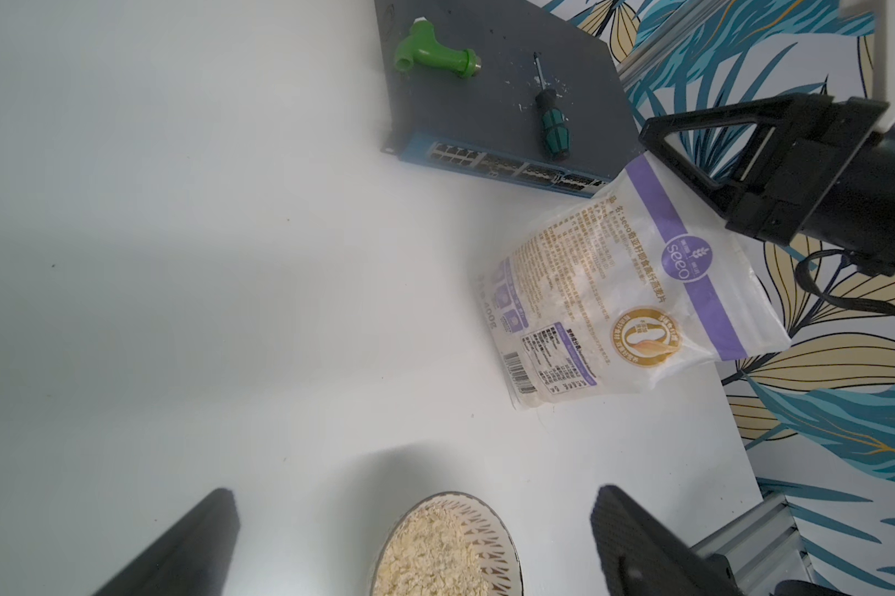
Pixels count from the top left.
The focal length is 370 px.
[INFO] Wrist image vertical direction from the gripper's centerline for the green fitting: up
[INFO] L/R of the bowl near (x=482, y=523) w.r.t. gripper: right
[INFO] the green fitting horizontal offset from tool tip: 7 millimetres to the right
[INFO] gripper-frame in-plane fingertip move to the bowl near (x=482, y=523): 50 millimetres to the right and 172 millimetres down
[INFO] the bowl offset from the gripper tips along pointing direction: 105 millimetres
